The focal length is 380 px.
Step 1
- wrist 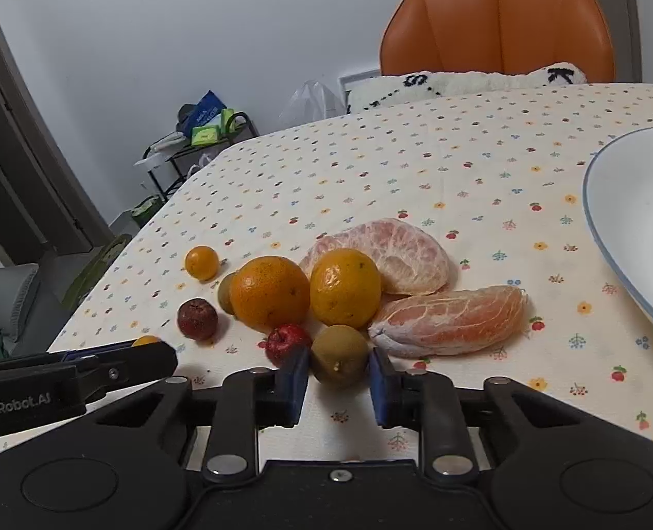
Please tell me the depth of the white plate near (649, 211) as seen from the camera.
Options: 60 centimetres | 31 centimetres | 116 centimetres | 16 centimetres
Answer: 16 centimetres
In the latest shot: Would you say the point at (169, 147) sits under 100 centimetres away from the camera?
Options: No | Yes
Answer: No
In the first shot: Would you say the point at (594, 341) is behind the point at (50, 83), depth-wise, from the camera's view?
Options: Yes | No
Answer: No
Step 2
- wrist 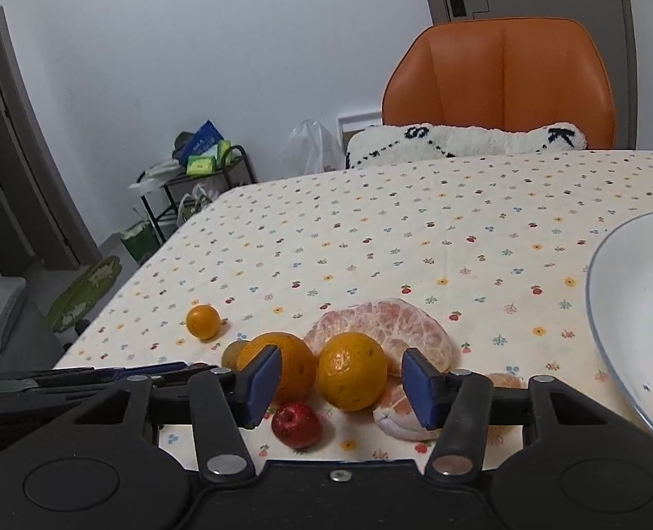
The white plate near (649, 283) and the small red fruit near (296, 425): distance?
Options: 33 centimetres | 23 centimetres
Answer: 23 centimetres
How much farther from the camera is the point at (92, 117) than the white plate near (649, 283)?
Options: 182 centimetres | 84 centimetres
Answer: 182 centimetres
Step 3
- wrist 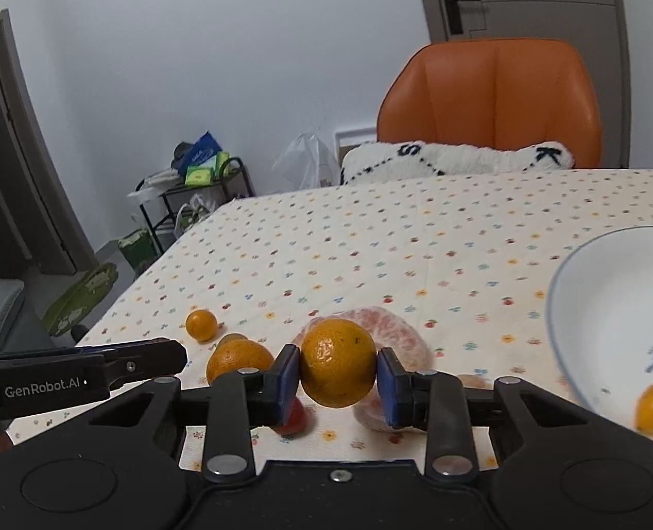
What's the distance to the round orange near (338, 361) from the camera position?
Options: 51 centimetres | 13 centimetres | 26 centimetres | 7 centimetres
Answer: 13 centimetres
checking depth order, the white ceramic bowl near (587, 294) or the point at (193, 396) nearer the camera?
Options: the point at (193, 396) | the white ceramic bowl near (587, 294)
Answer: the point at (193, 396)
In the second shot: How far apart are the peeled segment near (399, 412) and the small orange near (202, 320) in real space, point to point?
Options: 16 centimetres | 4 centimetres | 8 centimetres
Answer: 16 centimetres
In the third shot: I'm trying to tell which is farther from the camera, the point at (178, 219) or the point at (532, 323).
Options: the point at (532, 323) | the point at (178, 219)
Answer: the point at (178, 219)
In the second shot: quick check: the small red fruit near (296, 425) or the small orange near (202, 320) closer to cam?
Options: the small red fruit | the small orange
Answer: the small red fruit
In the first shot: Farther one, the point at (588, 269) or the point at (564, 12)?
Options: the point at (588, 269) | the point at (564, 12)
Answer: the point at (564, 12)
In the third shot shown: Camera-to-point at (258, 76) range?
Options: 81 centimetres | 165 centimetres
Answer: 165 centimetres
